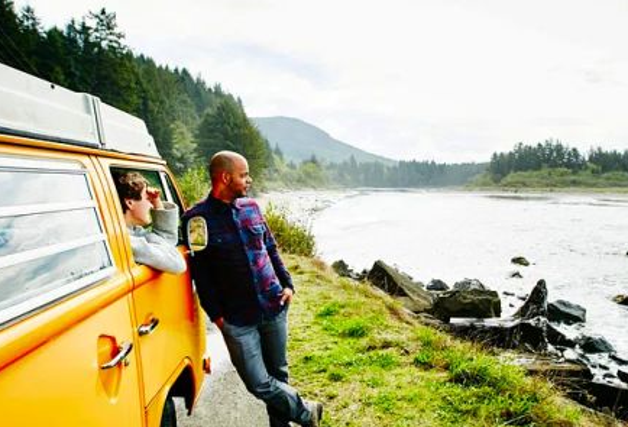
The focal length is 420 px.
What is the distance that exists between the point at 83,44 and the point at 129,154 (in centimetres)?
5487

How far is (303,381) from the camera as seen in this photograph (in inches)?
212

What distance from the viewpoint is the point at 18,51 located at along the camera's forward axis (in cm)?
3656

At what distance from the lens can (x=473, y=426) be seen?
4230 mm

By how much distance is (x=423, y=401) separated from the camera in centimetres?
467

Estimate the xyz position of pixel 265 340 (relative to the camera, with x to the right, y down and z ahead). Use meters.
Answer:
(-0.38, 1.06, 3.62)

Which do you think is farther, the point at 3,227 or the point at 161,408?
the point at 161,408

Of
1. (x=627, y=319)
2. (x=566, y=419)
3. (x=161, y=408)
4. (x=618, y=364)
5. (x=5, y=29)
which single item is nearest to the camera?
(x=161, y=408)

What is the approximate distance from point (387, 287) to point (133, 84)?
4093 centimetres

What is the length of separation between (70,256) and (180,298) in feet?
4.13

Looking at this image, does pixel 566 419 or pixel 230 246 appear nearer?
pixel 230 246

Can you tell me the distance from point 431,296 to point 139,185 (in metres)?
11.4

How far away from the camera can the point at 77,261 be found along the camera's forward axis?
2.26m

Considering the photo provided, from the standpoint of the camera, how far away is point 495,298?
11.3 metres

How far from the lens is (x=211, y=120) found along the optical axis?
63956mm

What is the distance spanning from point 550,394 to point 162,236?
15.9 ft

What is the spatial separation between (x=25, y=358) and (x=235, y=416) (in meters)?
3.38

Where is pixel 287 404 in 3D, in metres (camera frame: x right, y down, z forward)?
(-0.19, 1.53, 3.47)

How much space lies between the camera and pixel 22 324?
171 centimetres

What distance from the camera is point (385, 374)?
17.6 feet

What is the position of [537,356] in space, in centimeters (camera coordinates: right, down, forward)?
(405, 257, 721)

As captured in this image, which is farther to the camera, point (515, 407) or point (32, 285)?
point (515, 407)

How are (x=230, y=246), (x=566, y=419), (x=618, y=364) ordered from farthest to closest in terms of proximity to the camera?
(x=618, y=364), (x=566, y=419), (x=230, y=246)
